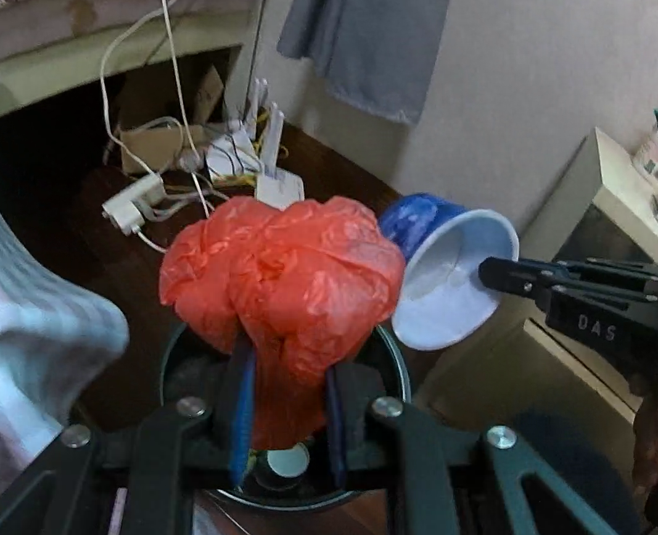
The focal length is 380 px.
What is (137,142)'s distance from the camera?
71.1 cm

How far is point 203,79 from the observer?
0.820 meters

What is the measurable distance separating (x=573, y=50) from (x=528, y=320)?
46.5 centimetres

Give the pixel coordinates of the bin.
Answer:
(393, 348)

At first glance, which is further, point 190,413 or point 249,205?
point 249,205

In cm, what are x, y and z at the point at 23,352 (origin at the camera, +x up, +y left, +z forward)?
(-3.9, 12.7, 11.8)

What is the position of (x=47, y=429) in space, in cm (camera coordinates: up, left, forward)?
(-6.7, 10.8, 10.8)

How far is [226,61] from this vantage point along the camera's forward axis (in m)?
0.849

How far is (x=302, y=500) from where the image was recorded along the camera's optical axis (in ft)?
0.859

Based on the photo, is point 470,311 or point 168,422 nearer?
point 168,422

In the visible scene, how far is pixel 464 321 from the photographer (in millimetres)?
222

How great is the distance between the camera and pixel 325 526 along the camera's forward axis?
452 millimetres

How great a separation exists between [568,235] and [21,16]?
0.794 m

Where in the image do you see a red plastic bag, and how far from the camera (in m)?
(282, 275), 0.108 m

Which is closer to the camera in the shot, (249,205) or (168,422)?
(168,422)

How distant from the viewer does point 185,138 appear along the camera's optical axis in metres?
0.763

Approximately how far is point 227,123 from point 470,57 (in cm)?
65.9

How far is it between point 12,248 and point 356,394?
0.764ft

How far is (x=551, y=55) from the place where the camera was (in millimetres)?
492
